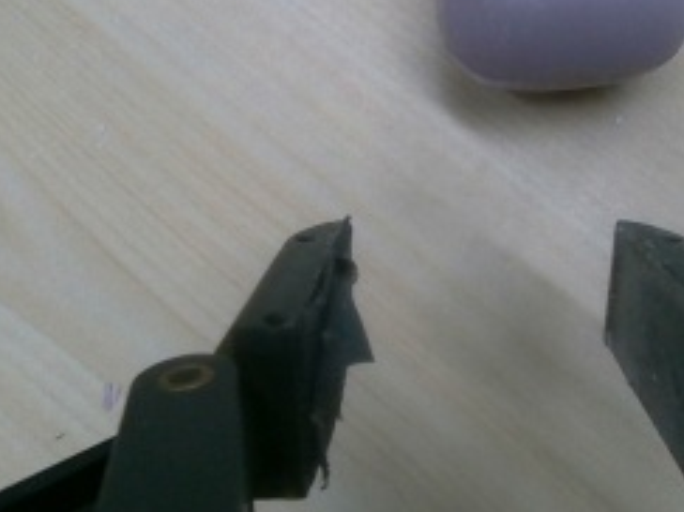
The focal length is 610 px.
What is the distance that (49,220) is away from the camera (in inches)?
5.87

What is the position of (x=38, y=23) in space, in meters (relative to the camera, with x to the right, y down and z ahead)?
(-0.072, -0.056, 0.154)

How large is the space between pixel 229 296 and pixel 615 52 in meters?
0.096

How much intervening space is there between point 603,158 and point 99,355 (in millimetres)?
121

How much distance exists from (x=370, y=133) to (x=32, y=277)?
8.3 cm

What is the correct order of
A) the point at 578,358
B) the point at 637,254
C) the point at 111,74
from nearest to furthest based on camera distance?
1. the point at 637,254
2. the point at 578,358
3. the point at 111,74

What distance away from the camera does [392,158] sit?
0.458ft

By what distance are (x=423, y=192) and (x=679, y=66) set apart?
0.223 ft

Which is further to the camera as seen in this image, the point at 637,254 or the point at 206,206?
the point at 206,206

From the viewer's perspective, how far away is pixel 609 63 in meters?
0.111

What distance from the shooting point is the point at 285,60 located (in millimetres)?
145

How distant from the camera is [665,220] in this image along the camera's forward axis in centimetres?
13.0

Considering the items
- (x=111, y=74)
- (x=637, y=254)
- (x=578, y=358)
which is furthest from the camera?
(x=111, y=74)

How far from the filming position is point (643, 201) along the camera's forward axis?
131 mm

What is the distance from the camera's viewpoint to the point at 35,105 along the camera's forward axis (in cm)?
15.2

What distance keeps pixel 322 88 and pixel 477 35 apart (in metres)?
0.043

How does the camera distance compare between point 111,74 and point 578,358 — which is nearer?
point 578,358

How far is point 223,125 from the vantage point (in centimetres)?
14.6

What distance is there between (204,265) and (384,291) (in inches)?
1.61

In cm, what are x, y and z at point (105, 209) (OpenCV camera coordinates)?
(-5.3, -1.1, 14.7)

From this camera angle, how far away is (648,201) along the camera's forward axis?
5.16 inches

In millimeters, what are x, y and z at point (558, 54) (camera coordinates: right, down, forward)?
(41, -38, 110)

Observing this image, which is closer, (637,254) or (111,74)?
(637,254)
